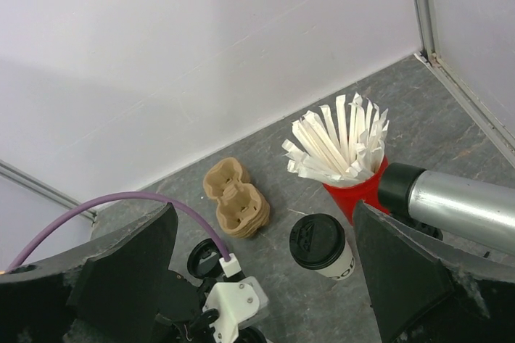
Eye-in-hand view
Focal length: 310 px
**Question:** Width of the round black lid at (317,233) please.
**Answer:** 8.6 centimetres

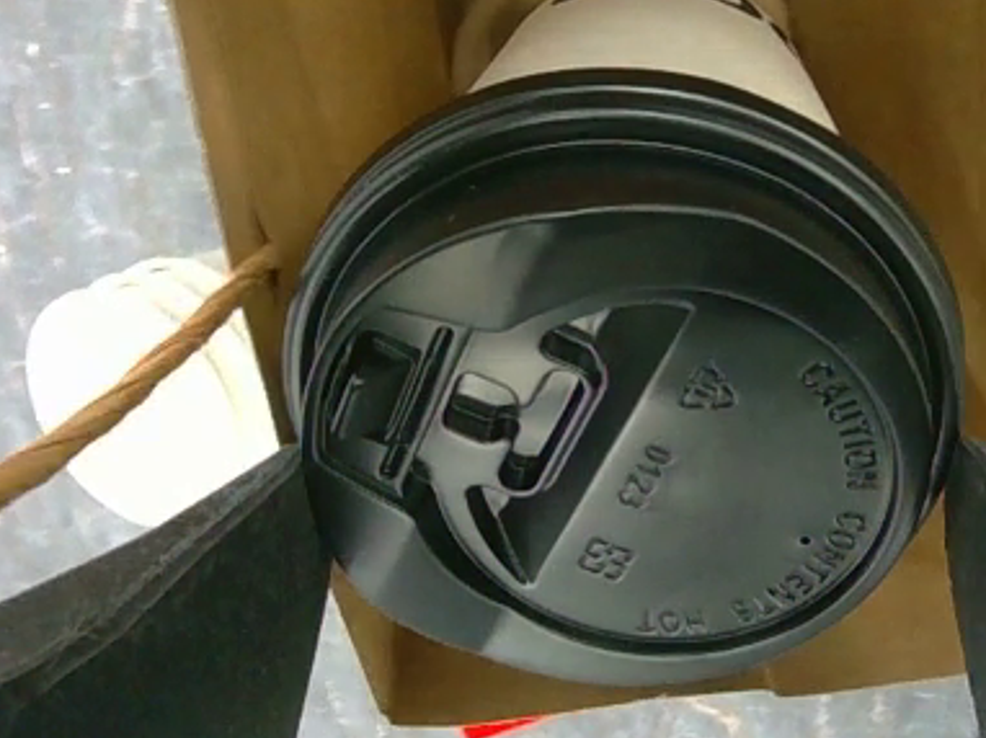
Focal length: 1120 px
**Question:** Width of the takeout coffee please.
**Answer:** 8.1 centimetres

